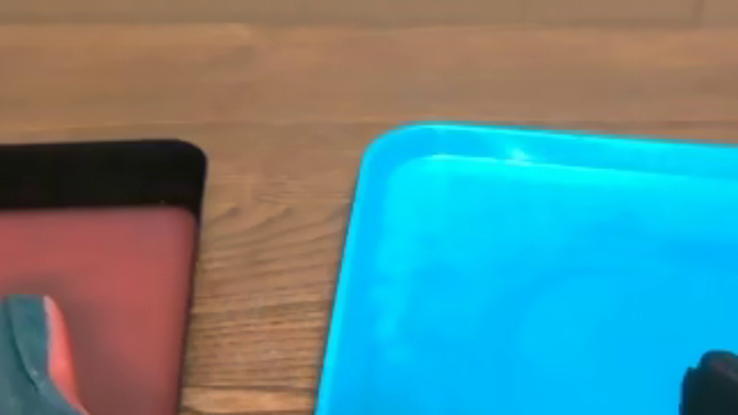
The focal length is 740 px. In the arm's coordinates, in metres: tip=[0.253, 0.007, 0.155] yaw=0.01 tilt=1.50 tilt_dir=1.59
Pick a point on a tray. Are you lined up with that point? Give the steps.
Tray: pixel (568, 258)
Going straight down, the gripper lands: below the image
Gap right in the image ≈ 0.118 m
Gap up in the image ≈ 0.211 m
Image right, in the arm's axes = (cos(yaw), sin(yaw)) = (cos(0.01), sin(0.01)) = (1.000, 0.010)
Image up, in the arm's axes = (-sin(yaw), cos(yaw)) = (-0.010, 1.000)
Move = gap right · image right + gap up · image up = 0.118 · (1.000, 0.010) + 0.211 · (-0.010, 1.000) = (0.116, 0.212) m
Target = tip + move = (0.253, 0.007) + (0.116, 0.212) = (0.369, 0.219) m
Distance to move = √(0.116² + 0.212²) = 0.242 m
Lined up (within 0.02 m)? 0.242 ≥ 0.02, so no
